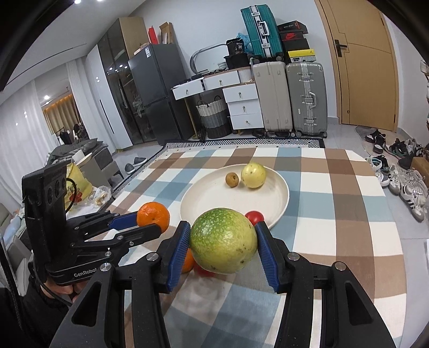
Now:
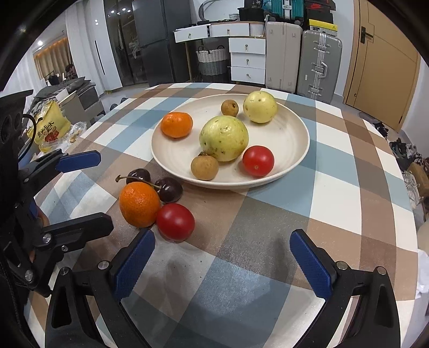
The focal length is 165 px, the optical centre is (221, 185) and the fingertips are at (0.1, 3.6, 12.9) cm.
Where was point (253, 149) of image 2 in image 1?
[248, 214]
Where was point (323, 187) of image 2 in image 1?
[304, 228]
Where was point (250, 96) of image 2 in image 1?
[245, 169]
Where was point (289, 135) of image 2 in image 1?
[277, 192]
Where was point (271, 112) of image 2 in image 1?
[261, 179]
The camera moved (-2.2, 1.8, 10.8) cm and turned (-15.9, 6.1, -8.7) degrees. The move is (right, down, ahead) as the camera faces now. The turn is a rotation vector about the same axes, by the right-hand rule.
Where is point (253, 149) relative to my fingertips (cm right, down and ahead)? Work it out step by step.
Match in image 1: (248, 214)
Lens distortion: small
Without the rotation = (248, 214) rotated by (15.9, -6.1, 8.7) degrees = (229, 170)
Shift in x = 229 − 253 = -24 px
Pixels from centre = 229 − 221 = 8 px
Depth = (focal length × move right − pixels from centre × move ahead) ÷ shift = (165 × (-2.2) − 8 × 10.8) ÷ (-24) = (-363 − 86.4) ÷ (-24) = -449.4 ÷ (-24) = 18.7 cm
Right of the camera = (x − centre x) × depth ÷ focal length = (253 − 221) × 18.7 ÷ 165 = 3.6 cm
Down from the camera = (y − centre y) × depth ÷ focal length = (149 − 185) × 18.7 ÷ 165 = -4.1 cm
Offset = (right, down, depth) − fingertips = (3.6, -4.1, 18.7) − (0.1, 3.6, 12.9) = (3.5, -7.7, 5.8) cm
Between the fingers? no
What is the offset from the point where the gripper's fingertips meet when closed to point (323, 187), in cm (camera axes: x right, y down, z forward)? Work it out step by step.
Match in image 1: (304, 228)
Lens distortion: too large to triangulate
Depth ≈ 18.5 cm
Right of the camera ≈ 13.3 cm
Down from the camera ≈ 0.3 cm
Offset = (right, down, depth) − fingertips = (13.3, 0.3, 18.5) − (0.1, 3.6, 12.9) = (13.2, -3.3, 5.6) cm
Between the fingers? no
